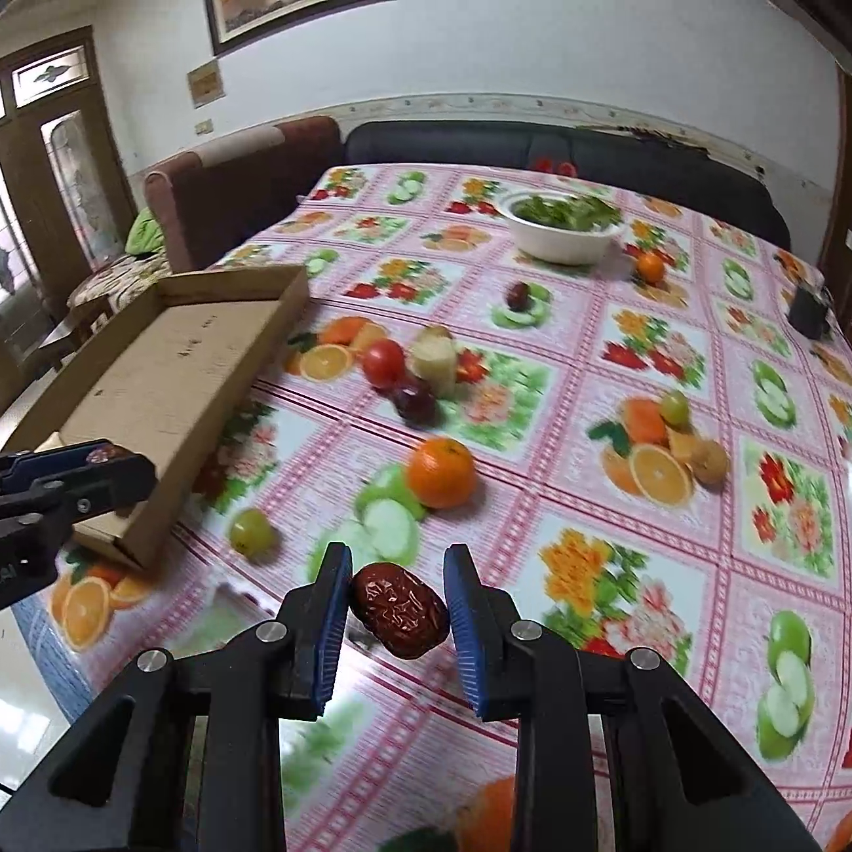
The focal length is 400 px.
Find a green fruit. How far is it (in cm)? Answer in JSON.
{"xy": [251, 533], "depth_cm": 19.1}
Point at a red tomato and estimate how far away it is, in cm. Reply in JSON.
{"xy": [382, 359], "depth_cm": 26.0}
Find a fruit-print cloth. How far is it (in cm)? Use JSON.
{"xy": [404, 246], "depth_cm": 43.6}
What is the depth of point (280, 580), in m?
0.189
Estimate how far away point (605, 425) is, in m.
0.235
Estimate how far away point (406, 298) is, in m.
0.356
